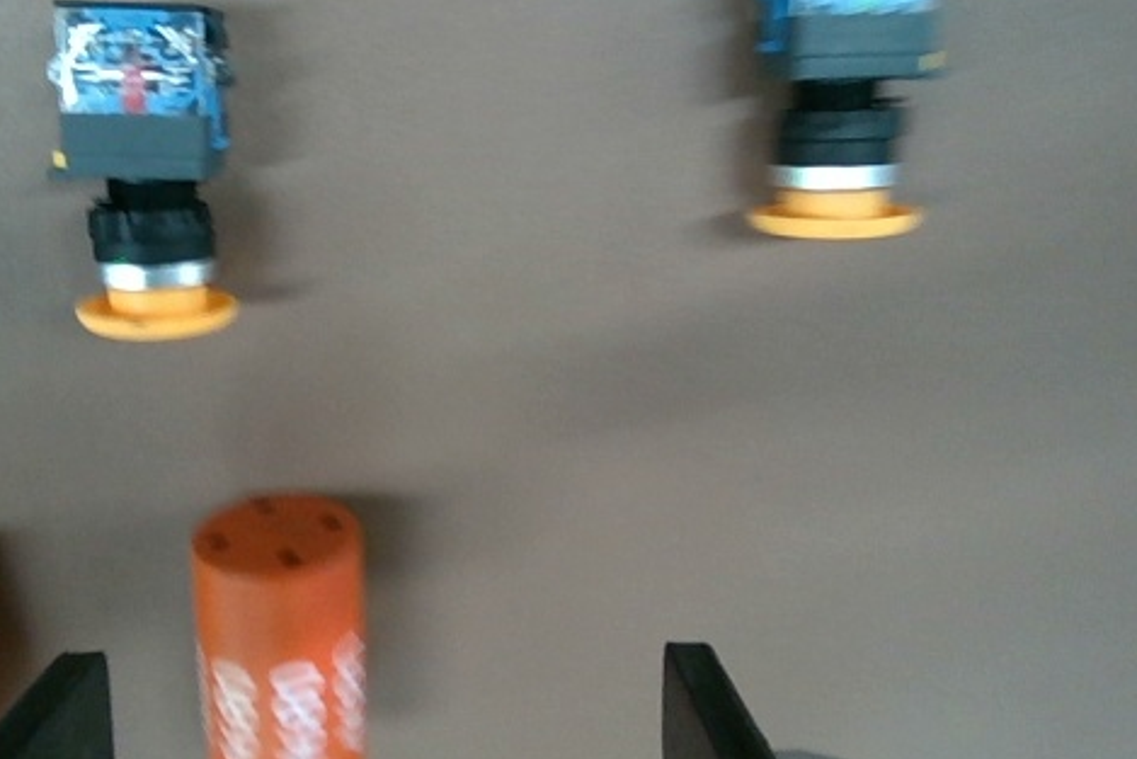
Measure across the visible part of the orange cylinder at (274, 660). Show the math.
Physical span ≈ 4.3 cm
Edges: (200, 663), (362, 658)
Span in the image = √((362 - 200)² + (663 - 658)²) = 162 px
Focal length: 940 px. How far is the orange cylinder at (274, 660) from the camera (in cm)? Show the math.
Depth = focal length × physical span / span in the image = 940 × 4.3 / 162 = 25.0 cm
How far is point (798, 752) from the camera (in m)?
0.310
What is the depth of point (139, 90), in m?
0.214
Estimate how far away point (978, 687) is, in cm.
30.5
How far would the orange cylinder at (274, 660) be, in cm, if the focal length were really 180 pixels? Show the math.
Depth = focal length × physical span / span in the image = 180 × 4.3 / 162 = 4.8 cm
